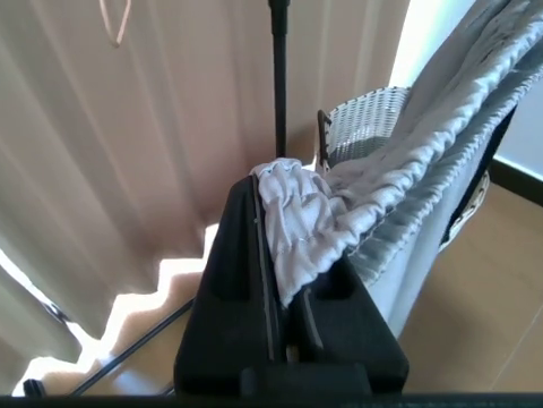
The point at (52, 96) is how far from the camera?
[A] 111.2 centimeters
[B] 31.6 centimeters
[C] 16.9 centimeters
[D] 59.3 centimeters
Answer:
D
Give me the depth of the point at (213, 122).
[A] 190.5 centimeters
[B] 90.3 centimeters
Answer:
B
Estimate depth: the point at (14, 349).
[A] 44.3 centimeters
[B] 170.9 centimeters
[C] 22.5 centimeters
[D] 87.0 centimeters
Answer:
D
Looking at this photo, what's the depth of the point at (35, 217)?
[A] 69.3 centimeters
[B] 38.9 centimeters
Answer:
A
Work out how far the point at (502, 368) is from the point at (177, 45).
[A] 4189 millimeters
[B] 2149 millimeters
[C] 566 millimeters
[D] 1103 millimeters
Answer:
D
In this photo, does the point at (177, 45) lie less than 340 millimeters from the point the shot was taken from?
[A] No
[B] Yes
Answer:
A
